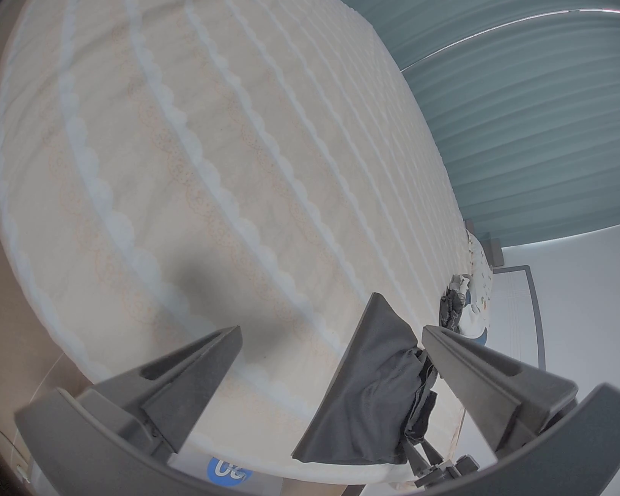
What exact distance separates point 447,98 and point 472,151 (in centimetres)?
43.0

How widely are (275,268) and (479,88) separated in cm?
166.5

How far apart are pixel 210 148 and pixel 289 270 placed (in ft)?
0.418

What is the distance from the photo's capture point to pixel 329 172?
0.238 m

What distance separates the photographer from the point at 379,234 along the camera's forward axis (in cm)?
29.8

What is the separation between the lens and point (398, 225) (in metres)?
0.350

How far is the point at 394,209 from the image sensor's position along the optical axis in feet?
1.148

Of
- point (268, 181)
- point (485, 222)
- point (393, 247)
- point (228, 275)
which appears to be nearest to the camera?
point (228, 275)

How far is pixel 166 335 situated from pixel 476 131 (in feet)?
5.739

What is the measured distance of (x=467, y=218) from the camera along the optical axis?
54.63 inches

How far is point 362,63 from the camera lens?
0.398 m

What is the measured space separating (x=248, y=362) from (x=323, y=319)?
0.087m

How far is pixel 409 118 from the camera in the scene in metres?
0.607

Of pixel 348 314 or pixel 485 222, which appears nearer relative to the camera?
pixel 348 314

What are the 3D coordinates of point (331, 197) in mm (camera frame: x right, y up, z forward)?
(26, 62, 235)

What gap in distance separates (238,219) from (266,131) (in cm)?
10.0

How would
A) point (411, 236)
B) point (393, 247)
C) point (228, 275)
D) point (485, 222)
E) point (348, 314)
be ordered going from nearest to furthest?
point (228, 275)
point (348, 314)
point (393, 247)
point (411, 236)
point (485, 222)

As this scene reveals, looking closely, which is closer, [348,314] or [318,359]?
[318,359]

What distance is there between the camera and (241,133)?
164 mm

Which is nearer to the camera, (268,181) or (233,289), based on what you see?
(233,289)

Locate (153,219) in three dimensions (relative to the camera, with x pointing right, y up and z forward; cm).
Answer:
(-10.7, 1.7, 11.4)

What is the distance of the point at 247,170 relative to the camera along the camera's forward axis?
0.165 meters

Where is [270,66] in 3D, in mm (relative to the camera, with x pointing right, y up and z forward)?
(-56, 228, 190)
